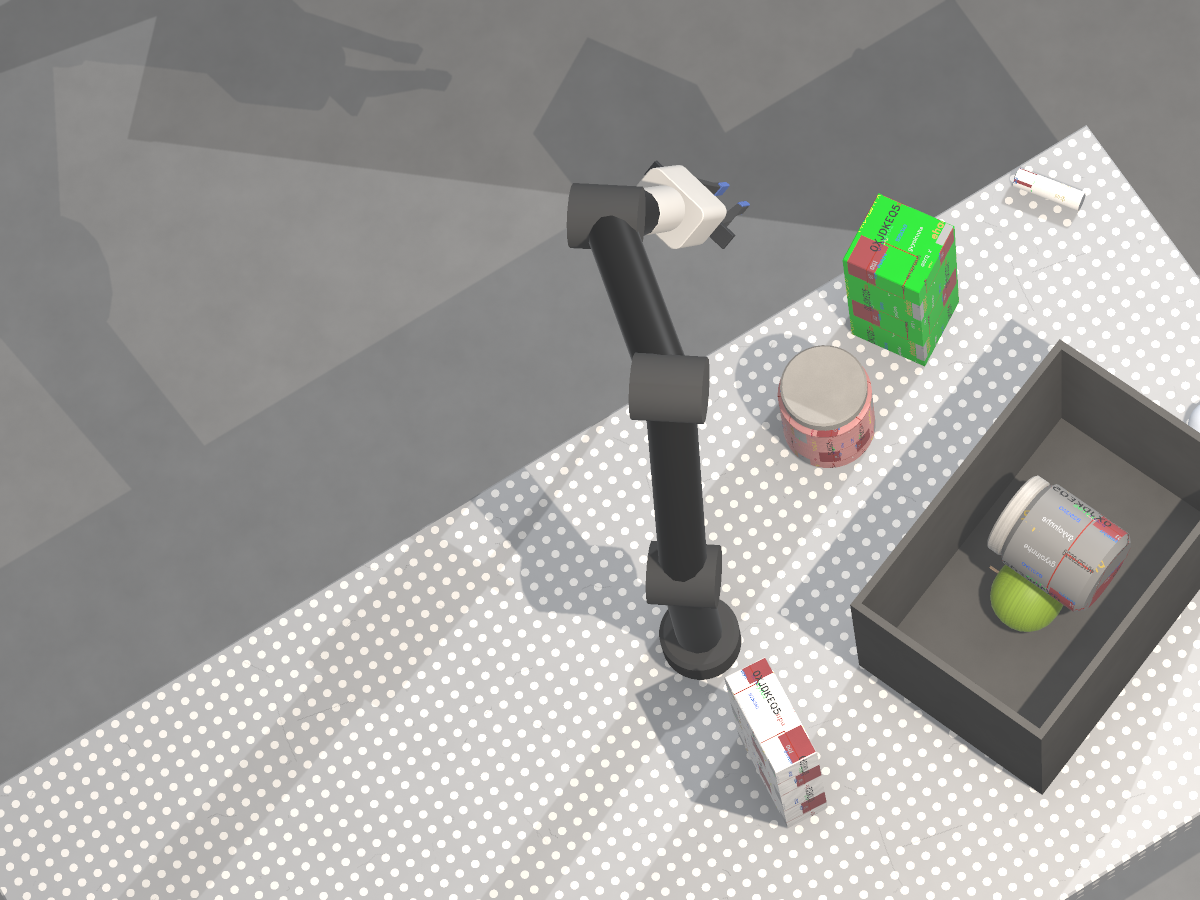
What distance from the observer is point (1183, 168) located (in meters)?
4.655

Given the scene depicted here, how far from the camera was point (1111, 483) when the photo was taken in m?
3.772

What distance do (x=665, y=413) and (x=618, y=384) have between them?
4.128 feet

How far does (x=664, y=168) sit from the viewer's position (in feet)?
11.986

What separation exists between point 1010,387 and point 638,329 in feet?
1.736

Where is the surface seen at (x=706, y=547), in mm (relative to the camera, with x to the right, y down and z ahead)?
(90, 82, 3572)

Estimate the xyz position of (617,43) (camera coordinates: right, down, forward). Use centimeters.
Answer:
(2.0, -46.0, 477.9)

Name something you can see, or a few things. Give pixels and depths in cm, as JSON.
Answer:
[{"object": "jar", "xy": [1059, 543], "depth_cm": 361.0}]

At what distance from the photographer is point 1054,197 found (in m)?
3.862

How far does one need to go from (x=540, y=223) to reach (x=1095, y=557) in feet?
4.135

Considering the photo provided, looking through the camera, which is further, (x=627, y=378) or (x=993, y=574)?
(x=627, y=378)

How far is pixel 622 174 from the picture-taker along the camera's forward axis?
4722 mm

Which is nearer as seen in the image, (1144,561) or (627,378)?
(1144,561)

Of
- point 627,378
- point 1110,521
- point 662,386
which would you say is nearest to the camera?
point 662,386

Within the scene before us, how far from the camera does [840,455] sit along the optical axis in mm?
3775

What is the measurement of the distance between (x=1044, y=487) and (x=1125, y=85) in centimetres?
115.9

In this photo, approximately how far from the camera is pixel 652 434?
3418 mm

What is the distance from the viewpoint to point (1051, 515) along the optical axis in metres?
3.618
